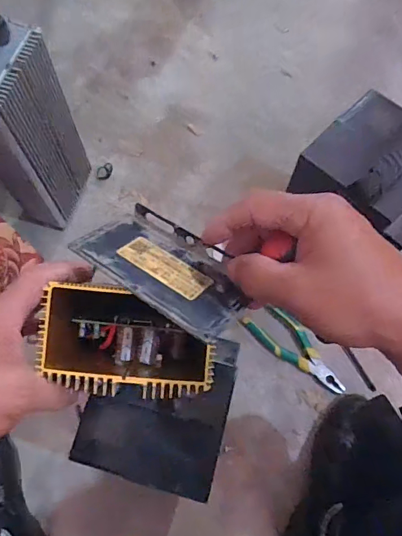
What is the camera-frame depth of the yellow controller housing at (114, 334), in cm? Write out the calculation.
Edge pixels: (36, 335), (214, 349)
Actual span across the line of sight ≈ 13.3 cm
Span in pixels = √((214 - 36)² + (349 - 335)²) = 179 px
Focal length ≈ 430 px
Distance from the camera = focal length × actual span / span in pixels = 430 × 13.3 / 179 = 31.9 cm
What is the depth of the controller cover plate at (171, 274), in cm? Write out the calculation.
Edge pixels: (100, 226), (234, 320)
Actual span across the line of sight ≈ 11.0 cm
Span in pixels = √((234 - 100)² + (320 - 226)²) = 164 px
Distance from the camera = focal length × actual span / span in pixels = 430 × 11.0 / 164 = 28.8 cm
